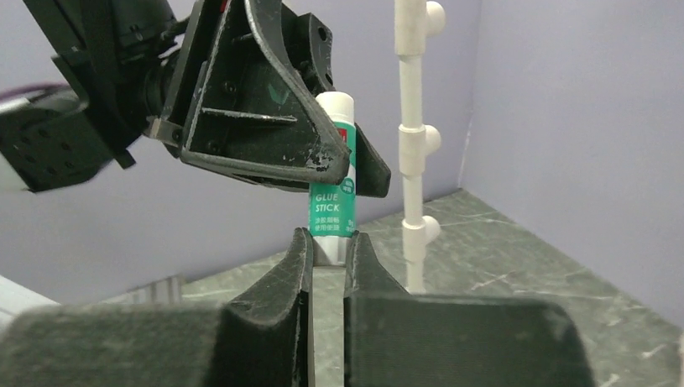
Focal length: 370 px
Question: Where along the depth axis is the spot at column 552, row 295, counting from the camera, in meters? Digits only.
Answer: 0.625

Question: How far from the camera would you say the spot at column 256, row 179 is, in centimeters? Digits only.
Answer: 18.8

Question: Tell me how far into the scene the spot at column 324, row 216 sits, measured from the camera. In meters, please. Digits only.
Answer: 0.140

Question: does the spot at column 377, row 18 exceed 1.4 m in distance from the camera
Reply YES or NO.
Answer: NO

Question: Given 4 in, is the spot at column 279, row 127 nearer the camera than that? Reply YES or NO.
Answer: NO

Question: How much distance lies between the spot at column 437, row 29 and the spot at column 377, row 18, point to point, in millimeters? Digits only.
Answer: 300

